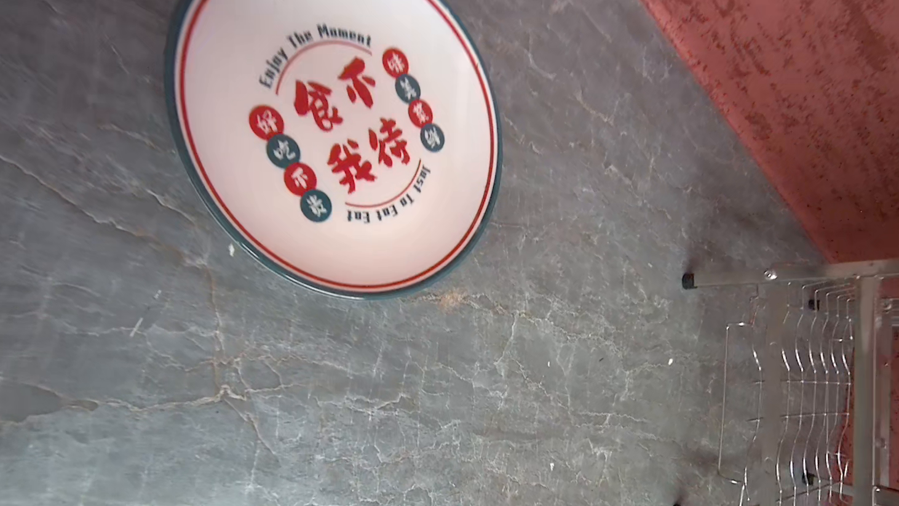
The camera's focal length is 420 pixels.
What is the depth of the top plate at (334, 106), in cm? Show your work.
Physical size ~ 19.6 cm
Opposite edges: (173, 133), (492, 97)
Size in the image = sqrt((492 - 173)**2 + (133 - 97)**2) = 321 px
Depth = focal length * physical size / size in the image = 420 * 19.6 / 321 = 25.6 cm
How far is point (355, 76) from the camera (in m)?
0.261
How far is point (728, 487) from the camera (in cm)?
49.1
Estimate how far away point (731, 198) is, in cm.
49.9
